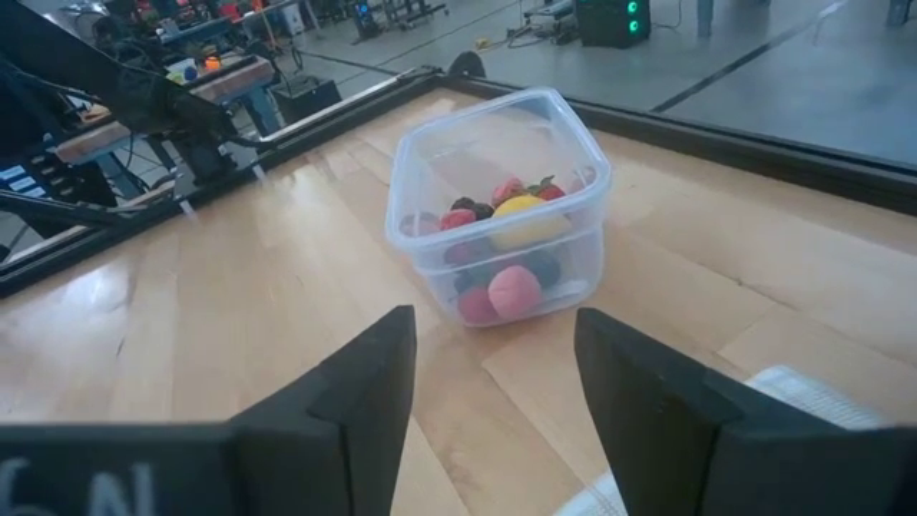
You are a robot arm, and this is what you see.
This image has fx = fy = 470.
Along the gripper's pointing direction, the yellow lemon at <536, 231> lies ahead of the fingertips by 14.1 centimeters.
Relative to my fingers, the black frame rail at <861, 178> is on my right.
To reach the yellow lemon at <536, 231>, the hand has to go right.
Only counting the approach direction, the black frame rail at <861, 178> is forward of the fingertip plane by 19.3 centimeters.
